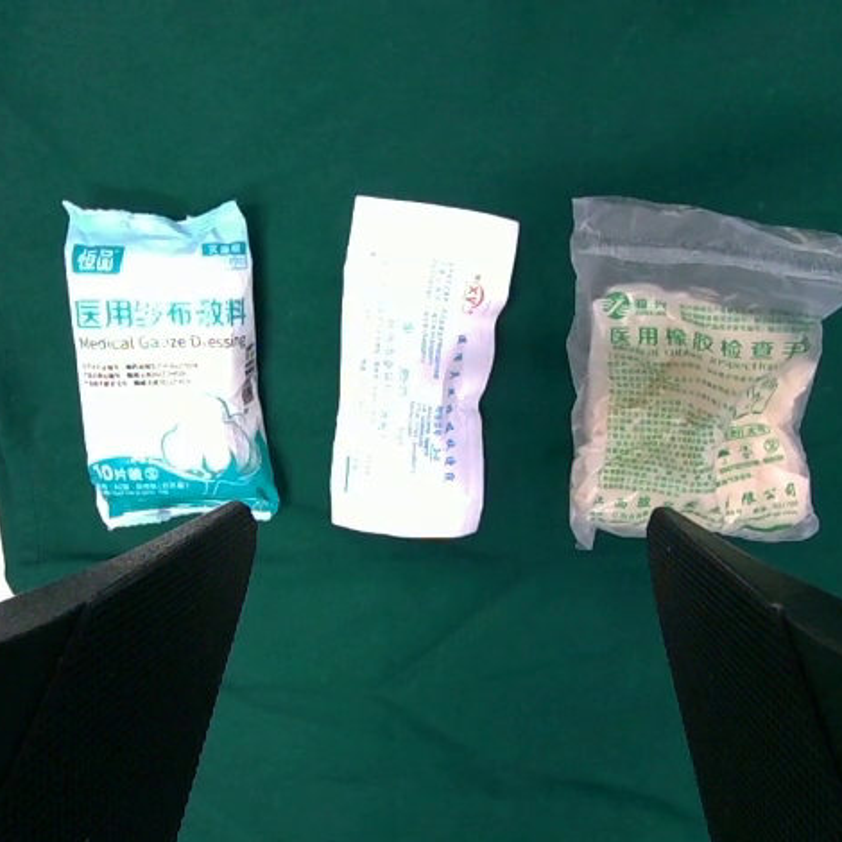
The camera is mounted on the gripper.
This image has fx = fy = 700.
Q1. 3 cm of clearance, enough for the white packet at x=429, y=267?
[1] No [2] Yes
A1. [1] No

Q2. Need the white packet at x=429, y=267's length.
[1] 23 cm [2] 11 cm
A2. [2] 11 cm

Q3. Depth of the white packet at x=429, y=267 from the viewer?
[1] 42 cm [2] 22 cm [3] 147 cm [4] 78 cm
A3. [2] 22 cm

